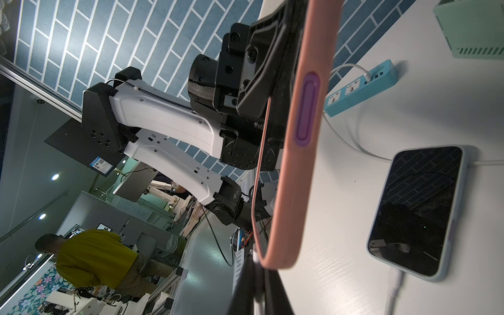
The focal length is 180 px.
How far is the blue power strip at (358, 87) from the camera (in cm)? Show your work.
Real span ~ 5.0 cm
Opposite edges: (354, 80), (366, 99)
Apparent span = sqrt((366 - 354)**2 + (99 - 80)**2) = 22 px
Depth = focal length * real span / apparent span = 180 * 5.0 / 22 = 40.9 cm
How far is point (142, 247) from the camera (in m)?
2.076
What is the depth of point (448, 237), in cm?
17.8
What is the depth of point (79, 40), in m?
0.528
